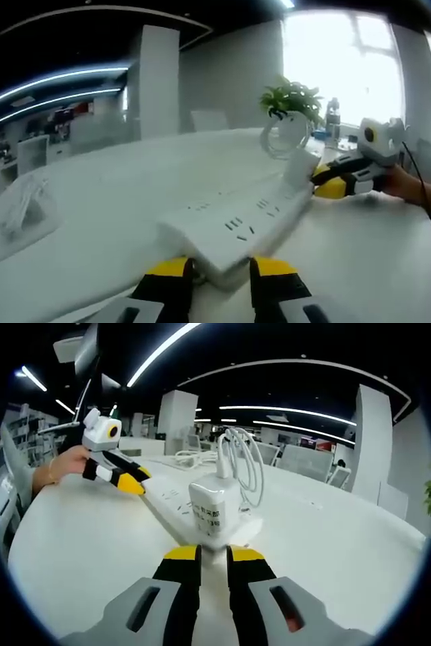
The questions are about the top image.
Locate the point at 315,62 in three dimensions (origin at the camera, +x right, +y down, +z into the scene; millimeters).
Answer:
(1263, -1316, 1691)

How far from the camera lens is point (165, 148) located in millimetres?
636

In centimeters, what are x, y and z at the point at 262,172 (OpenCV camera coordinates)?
(9.6, 2.1, 34.6)

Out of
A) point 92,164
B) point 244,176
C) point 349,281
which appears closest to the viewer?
point 349,281

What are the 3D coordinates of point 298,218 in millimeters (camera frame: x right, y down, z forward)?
(101, 66, 185)

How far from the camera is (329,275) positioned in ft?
0.324

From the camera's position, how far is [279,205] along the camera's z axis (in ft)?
0.552

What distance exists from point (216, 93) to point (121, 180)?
2846mm

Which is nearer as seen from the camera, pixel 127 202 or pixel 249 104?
pixel 127 202

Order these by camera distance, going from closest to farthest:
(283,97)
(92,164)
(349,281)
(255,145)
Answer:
(349,281) → (92,164) → (255,145) → (283,97)

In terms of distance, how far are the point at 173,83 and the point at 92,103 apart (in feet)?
10.112

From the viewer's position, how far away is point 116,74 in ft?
11.577

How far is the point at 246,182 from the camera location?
290 millimetres

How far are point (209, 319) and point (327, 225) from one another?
6.65 inches

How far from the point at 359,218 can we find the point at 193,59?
3644 mm

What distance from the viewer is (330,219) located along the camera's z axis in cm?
17.8

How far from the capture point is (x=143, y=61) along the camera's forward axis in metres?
2.150

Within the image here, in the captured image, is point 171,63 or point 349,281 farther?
point 171,63

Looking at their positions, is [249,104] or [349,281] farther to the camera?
[249,104]

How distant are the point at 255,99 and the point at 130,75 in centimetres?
207.2

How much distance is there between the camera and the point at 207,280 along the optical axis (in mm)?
103

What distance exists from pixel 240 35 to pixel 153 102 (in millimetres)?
1773

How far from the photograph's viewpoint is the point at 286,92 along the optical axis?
2.684 ft
